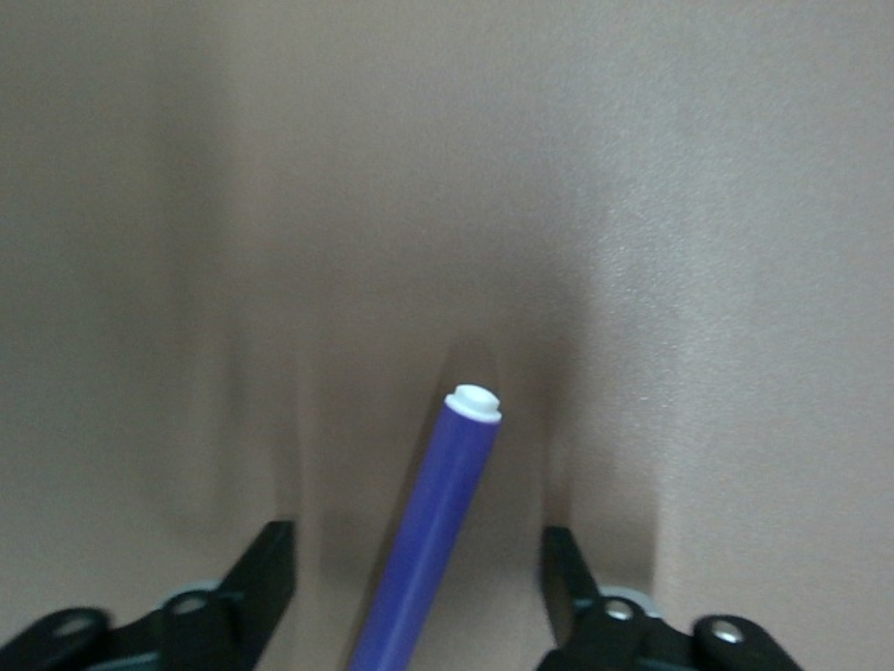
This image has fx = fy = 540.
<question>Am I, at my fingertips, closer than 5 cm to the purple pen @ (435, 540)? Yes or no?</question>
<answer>yes</answer>
